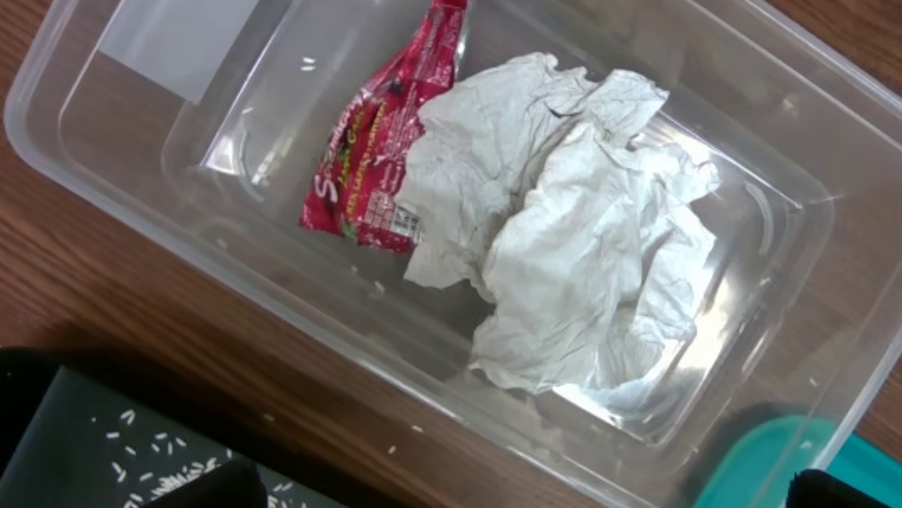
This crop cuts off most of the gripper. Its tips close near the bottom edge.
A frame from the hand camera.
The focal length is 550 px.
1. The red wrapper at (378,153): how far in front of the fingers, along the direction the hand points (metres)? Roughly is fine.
0.20 metres along the approach axis.
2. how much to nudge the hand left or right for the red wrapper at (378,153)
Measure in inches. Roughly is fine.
From here, 3 inches to the left.
